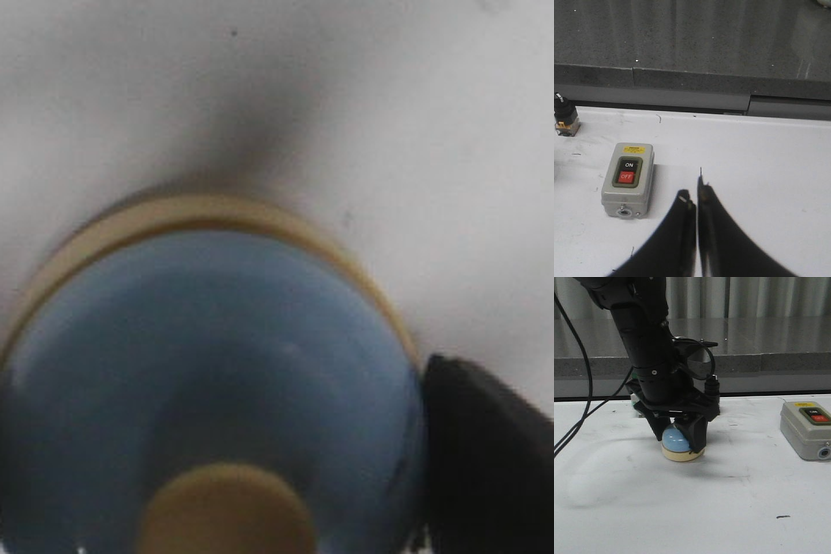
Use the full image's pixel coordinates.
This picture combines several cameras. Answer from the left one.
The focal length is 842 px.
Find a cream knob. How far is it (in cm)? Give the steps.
Pixel: (224, 544)
Edge pixels: (138, 548), (315, 548)
Span in pixels = 315 - 138 = 177 px
True span ≈ 2.0 cm
Depth = focal length * true span / span in pixels = 842 * 2.0 / 177 = 9.5 cm
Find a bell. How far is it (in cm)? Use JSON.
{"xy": [176, 348], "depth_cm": 9.8}
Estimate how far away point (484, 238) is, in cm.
13.9
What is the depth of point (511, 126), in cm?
13.8
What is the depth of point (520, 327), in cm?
14.0
